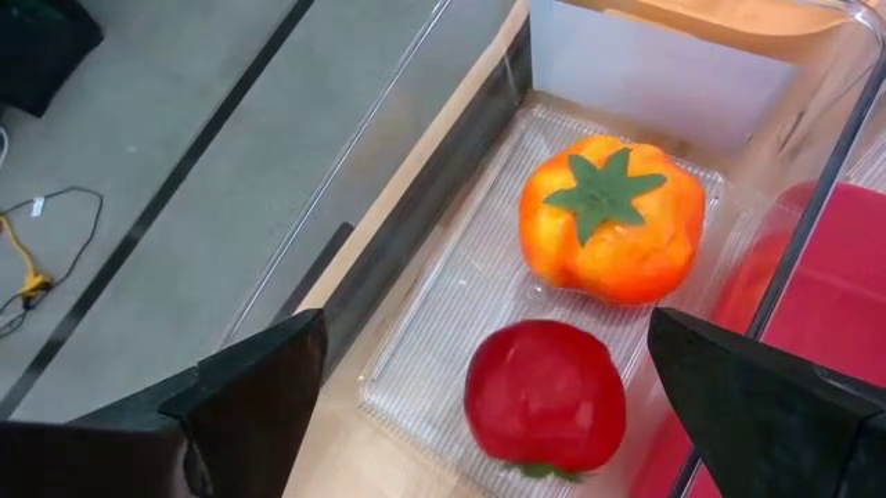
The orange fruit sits 0.181 metres from the camera.
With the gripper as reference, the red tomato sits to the right.
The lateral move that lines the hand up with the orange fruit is 0.055 metres to the right.
